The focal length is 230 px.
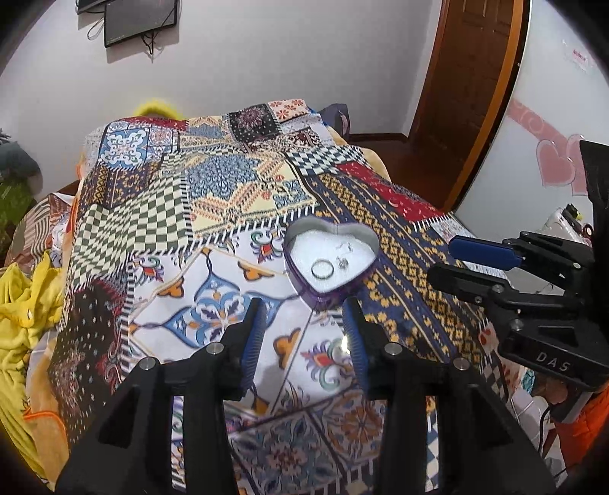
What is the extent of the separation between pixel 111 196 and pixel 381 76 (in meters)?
1.882

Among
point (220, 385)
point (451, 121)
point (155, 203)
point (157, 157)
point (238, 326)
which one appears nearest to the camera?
point (220, 385)

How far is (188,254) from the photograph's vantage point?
24.7 centimetres

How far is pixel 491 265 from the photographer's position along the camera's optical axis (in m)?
0.127

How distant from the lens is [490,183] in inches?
33.75

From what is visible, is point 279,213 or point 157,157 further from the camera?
point 157,157

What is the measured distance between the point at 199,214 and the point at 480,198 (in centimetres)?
124.7

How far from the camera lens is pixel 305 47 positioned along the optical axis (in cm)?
104.5

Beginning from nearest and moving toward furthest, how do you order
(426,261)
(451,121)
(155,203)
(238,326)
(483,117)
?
(238,326) → (426,261) → (155,203) → (483,117) → (451,121)

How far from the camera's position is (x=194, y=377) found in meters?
0.061

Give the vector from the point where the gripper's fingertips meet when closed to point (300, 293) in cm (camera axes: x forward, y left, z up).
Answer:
(9.4, 0.5, -1.2)

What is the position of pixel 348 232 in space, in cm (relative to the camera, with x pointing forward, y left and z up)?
(25.3, -4.6, 1.4)

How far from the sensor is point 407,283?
0.233 m

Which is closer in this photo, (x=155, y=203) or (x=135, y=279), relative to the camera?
(x=135, y=279)

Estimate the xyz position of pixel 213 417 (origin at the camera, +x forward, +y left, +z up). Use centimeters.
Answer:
(4.7, 2.5, -4.6)

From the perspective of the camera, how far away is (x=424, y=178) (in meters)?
1.628

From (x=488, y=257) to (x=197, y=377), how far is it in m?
0.179

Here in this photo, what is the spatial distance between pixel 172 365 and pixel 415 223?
0.315 meters

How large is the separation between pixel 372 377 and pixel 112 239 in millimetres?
372

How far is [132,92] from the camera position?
79.2cm

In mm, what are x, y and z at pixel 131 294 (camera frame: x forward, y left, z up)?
(188, 178, -51)

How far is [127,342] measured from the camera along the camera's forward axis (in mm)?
142

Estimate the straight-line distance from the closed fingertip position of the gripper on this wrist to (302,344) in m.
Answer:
0.083

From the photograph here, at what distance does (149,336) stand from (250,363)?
13.8 cm

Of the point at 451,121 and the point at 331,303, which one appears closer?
the point at 331,303

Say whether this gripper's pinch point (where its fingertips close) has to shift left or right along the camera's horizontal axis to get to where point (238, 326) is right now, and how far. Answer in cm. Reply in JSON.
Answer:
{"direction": "left", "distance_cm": 2.8}

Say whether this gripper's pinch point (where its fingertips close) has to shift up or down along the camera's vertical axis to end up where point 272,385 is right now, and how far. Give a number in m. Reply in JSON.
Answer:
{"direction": "down", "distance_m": 0.073}
